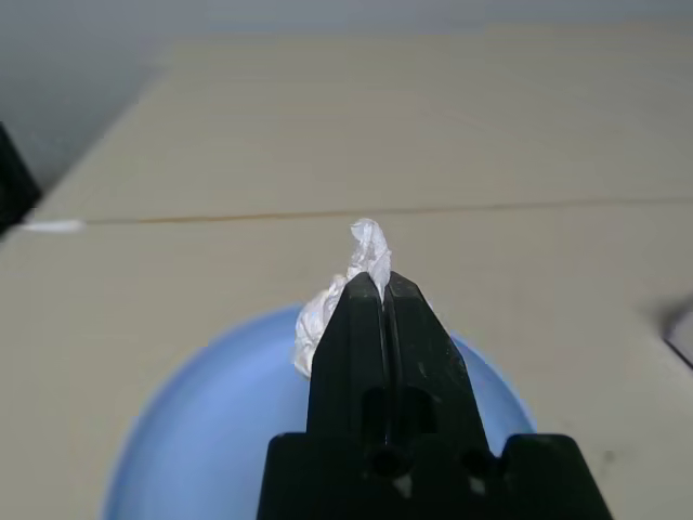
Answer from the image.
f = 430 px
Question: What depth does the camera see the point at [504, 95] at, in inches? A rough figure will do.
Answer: 24 in

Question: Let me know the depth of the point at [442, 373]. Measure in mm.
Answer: 90 mm

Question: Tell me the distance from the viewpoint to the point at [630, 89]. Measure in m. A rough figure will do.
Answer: 0.60 m

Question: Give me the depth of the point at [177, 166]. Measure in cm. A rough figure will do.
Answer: 48 cm

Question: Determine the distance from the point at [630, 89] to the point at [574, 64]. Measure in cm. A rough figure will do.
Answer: 13 cm

